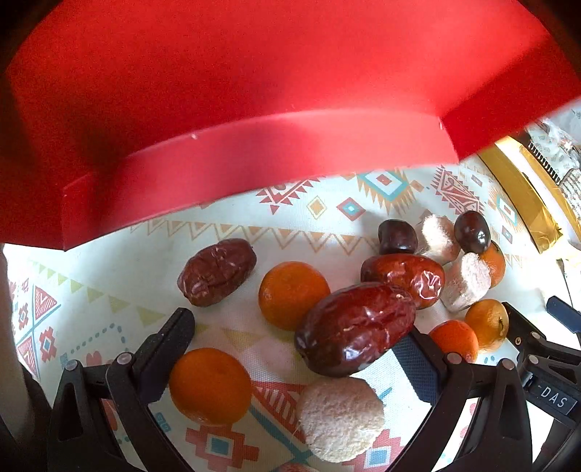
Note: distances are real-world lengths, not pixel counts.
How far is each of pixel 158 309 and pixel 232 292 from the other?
0.049 meters

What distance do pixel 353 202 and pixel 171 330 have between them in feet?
0.490

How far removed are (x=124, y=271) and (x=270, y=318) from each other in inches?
4.55

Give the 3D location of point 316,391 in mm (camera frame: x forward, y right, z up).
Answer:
(67, 10, -52)

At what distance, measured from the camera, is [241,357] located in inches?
4.00

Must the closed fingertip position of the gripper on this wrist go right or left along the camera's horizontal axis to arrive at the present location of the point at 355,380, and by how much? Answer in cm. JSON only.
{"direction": "right", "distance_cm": 2.4}

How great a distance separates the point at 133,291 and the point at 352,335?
0.445 feet

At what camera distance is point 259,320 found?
0.372 feet

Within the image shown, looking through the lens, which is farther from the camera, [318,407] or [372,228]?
[372,228]

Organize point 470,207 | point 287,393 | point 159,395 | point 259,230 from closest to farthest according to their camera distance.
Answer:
point 159,395 < point 287,393 < point 259,230 < point 470,207

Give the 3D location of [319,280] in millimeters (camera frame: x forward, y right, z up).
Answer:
(100, 14, -16)

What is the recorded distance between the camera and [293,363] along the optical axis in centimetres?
10.0

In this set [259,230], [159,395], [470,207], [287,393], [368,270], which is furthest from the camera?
[470,207]

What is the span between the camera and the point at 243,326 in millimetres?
111

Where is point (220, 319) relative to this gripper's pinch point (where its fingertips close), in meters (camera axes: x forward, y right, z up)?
(-0.017, -0.037, -0.006)

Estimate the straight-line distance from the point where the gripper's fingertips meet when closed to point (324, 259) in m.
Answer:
0.034

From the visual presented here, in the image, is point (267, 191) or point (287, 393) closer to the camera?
point (287, 393)

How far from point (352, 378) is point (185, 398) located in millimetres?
65

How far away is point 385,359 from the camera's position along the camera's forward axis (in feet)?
0.325

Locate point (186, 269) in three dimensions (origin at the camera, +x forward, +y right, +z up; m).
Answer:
(0.103, -0.051, -0.013)

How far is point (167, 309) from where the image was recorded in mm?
115

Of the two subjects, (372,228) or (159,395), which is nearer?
(159,395)

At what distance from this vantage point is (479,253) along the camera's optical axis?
9.8 cm

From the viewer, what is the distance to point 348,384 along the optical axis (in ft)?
0.219

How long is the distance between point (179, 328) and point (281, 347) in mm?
52

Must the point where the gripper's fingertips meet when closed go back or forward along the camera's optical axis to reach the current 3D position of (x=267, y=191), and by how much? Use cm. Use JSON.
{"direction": "forward", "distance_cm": 4.3}

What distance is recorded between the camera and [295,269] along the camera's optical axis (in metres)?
0.101
